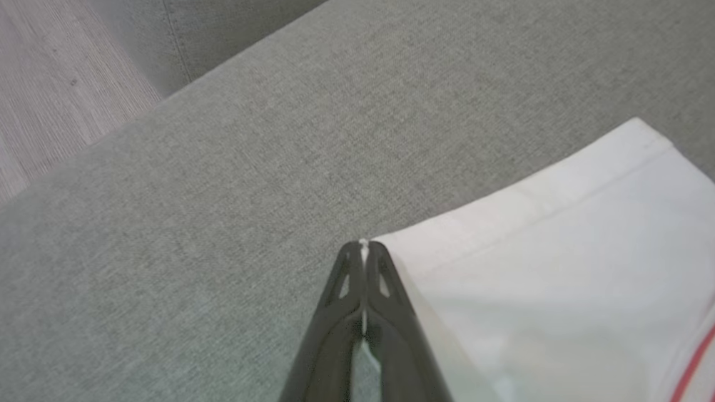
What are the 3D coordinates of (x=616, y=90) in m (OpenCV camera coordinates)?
(0.111, -0.048, 0.147)

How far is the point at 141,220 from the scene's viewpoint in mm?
134

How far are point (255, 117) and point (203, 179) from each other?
3.4 cm

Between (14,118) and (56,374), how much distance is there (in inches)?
24.31

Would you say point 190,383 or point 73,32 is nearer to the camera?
point 190,383

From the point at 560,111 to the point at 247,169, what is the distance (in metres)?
0.13

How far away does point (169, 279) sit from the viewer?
4.90 inches

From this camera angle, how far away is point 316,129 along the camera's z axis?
14.5 centimetres

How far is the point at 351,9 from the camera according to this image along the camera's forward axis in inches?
6.76

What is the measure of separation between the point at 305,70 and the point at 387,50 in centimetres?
3.7

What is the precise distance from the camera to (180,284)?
124 millimetres

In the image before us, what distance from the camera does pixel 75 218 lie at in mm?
137

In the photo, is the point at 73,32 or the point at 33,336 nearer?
the point at 33,336

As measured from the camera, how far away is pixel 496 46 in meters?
0.16

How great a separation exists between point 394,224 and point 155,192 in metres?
0.10

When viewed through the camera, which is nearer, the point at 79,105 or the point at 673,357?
the point at 673,357

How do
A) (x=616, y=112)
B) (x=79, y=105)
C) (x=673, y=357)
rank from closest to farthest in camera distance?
(x=673, y=357)
(x=616, y=112)
(x=79, y=105)

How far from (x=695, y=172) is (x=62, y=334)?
24.9 centimetres

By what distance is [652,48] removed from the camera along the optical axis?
0.15 meters

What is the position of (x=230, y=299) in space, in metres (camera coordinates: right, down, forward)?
(-0.045, 0.035, 0.121)

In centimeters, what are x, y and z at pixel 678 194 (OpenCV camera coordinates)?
(12.6, -0.3, 13.1)

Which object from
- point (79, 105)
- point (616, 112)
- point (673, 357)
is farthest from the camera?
point (79, 105)

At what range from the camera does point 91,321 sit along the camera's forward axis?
121 millimetres
